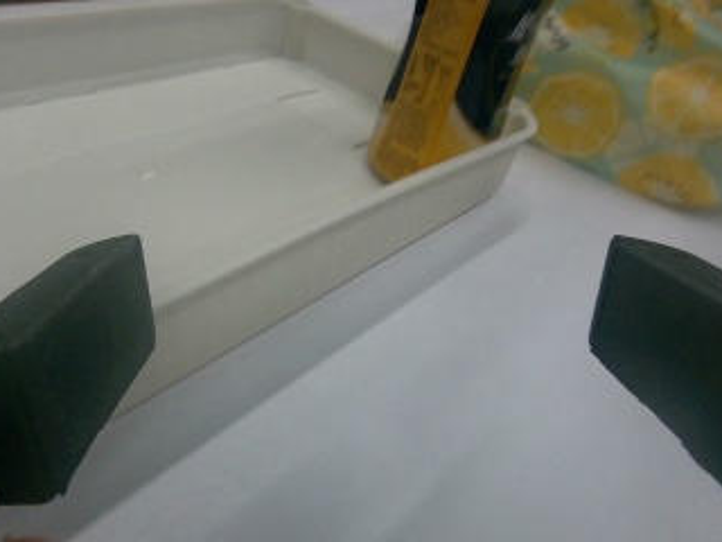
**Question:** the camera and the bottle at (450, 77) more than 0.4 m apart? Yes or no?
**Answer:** No

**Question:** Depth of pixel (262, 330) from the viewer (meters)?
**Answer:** 0.161

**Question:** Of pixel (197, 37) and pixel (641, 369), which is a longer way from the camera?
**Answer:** pixel (197, 37)

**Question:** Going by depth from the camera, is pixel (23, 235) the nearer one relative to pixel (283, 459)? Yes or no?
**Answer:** No

